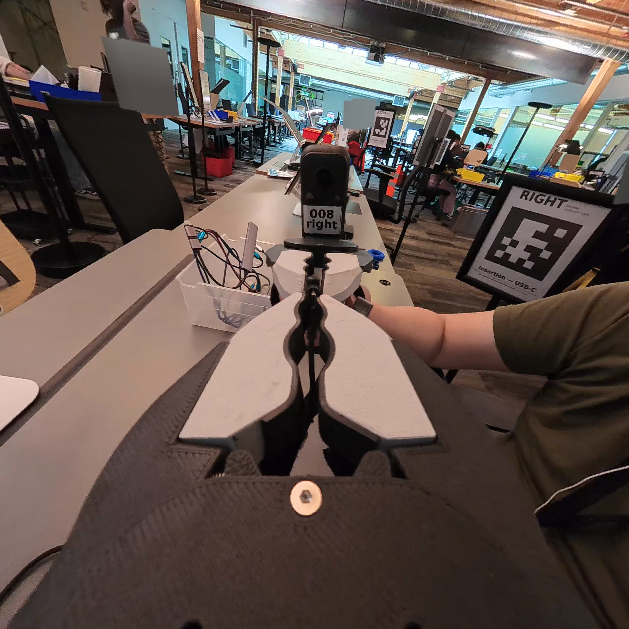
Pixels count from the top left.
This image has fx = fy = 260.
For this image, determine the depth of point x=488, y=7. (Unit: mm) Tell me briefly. The z-distance from the camera to point x=488, y=7 is 3893 mm.
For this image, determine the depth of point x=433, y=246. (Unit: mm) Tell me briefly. The z-distance from the camera to point x=433, y=246 is 3349 mm.
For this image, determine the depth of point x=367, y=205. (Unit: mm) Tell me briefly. The z-distance from the camera to point x=367, y=205 is 1597 mm.
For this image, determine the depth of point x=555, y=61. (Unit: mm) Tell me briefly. The z-distance from the camera to point x=555, y=61 is 4498 mm.
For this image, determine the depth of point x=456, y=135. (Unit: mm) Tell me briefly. The z-distance from the camera to point x=456, y=135 is 3923 mm.
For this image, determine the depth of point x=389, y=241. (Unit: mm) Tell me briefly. The z-distance from the camera to point x=389, y=241 is 3096 mm.
